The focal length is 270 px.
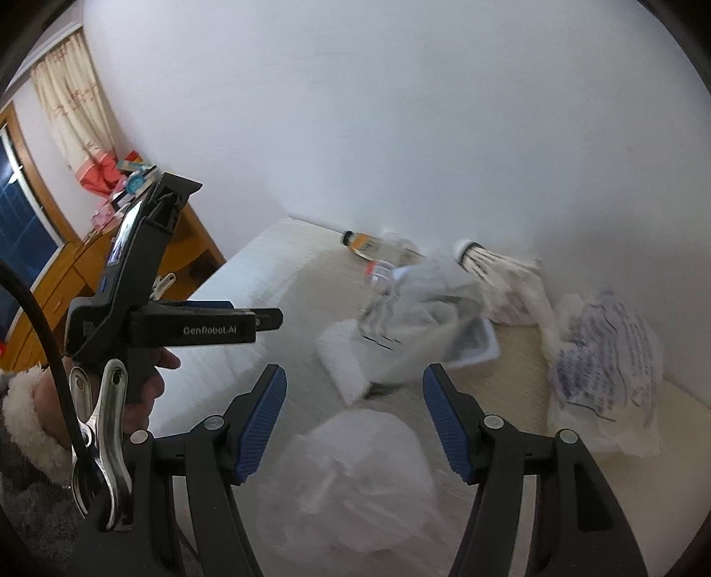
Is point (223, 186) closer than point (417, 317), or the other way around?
point (417, 317)

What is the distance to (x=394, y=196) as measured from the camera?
28.4 centimetres

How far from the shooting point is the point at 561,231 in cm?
17.2

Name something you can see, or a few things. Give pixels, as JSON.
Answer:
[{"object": "wooden desk", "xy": [89, 266]}, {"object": "tissue", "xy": [342, 360]}, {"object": "crumpled clear bag", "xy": [347, 480]}]

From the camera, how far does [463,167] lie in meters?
0.202

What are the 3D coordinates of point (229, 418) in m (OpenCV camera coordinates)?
(-0.041, 0.039, 0.077)

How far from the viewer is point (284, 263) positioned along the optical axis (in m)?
0.388

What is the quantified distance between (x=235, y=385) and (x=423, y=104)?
1.094 ft

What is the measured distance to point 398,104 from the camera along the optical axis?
0.636 feet

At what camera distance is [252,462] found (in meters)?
0.070

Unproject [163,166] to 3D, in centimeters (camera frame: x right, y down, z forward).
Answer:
(-87.1, -59.4, 91.0)

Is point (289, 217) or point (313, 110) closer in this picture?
point (313, 110)

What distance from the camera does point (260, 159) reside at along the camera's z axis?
394 mm

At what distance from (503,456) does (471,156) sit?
8.38 inches

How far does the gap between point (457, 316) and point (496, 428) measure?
122 millimetres

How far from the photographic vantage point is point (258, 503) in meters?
0.180

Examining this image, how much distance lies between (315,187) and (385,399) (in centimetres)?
29.1

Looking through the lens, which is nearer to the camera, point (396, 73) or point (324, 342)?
point (396, 73)
